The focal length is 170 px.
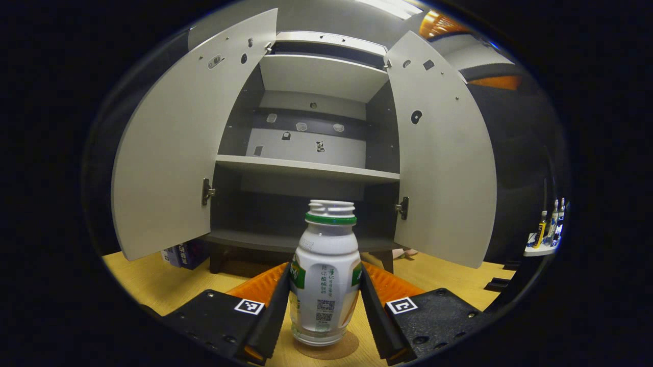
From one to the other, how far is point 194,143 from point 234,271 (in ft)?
1.386

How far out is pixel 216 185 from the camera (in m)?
0.329

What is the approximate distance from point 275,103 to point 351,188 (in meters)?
0.536

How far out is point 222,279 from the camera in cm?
31.8

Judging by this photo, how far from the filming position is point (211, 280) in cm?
29.6

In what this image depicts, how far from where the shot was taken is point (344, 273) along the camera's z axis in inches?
3.73

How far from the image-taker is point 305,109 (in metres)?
0.638

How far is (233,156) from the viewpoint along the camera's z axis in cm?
32.5

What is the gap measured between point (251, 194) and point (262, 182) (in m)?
0.069

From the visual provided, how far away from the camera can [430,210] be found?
29.6 centimetres

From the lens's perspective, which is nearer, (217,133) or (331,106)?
(217,133)

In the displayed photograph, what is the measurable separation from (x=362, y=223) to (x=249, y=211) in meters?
0.449

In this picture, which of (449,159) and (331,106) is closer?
(449,159)

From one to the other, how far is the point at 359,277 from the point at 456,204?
0.818 feet

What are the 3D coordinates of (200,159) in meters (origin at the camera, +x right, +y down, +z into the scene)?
(-0.236, -0.056, 0.238)

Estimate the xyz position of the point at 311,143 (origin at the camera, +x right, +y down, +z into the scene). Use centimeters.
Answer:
(-5.5, -19.8, 64.6)

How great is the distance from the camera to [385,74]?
445 mm

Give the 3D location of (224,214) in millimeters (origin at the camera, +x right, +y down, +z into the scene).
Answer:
(-287, 91, 394)

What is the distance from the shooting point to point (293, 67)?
0.455 m

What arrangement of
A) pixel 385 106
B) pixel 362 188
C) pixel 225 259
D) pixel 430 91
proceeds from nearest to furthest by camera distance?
pixel 430 91 → pixel 225 259 → pixel 385 106 → pixel 362 188

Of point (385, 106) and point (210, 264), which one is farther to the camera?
point (385, 106)

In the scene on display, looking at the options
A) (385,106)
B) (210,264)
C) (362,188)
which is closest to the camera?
(210,264)

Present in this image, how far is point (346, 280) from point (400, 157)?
16.08 inches
